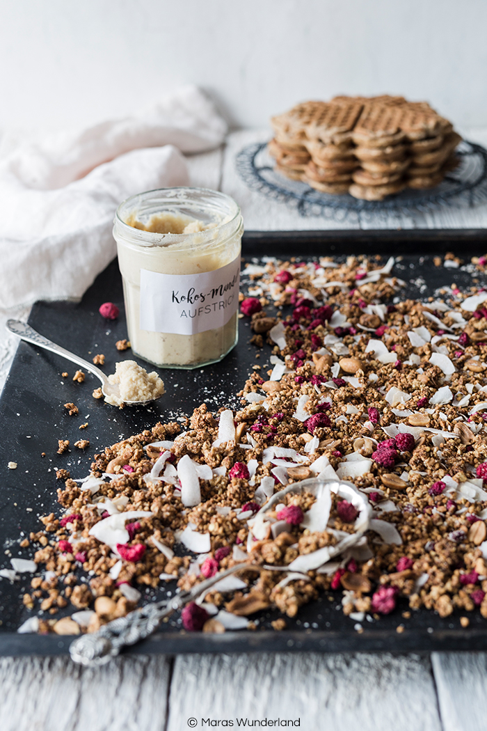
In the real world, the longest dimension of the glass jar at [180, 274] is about 11.5 centimetres.
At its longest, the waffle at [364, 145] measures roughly 15.5 centimetres.
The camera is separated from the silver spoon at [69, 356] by 69.1 centimetres.
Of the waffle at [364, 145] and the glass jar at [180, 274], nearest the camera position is the glass jar.
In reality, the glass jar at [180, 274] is 7.5 centimetres wide.
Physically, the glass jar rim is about 8.0 centimetres in length.
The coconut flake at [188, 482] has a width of 1.0 centimetres.
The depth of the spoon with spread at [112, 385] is 66.9 centimetres.
